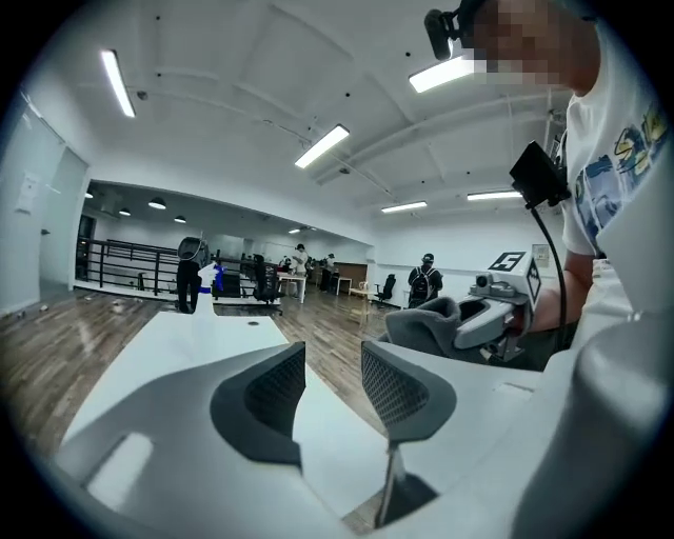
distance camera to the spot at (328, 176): 12 feet
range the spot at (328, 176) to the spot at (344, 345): 12 feet
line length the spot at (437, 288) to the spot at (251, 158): 15 feet
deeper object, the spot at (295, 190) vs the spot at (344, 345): the spot at (295, 190)
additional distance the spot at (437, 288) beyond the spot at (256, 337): 5 feet
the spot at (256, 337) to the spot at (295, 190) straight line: 13 feet
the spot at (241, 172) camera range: 10 feet
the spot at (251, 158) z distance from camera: 10 feet
